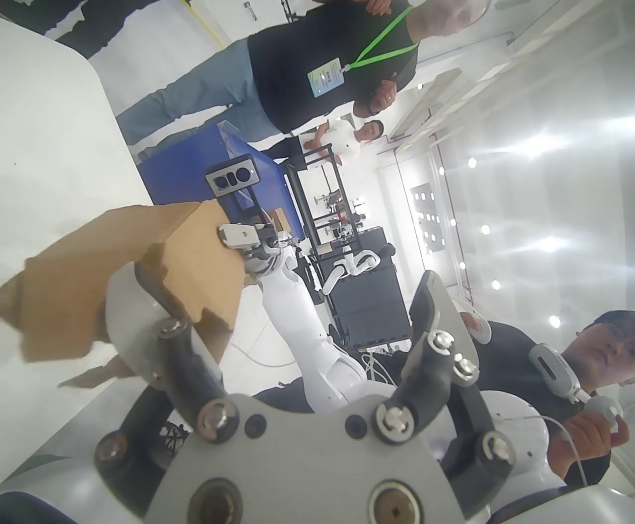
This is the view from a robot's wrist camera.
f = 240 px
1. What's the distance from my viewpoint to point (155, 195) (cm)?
67
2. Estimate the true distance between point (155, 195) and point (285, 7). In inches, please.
174
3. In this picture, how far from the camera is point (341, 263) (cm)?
347
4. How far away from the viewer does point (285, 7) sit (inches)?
128
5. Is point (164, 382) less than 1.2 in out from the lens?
Nope.
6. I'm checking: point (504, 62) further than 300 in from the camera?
Nope.
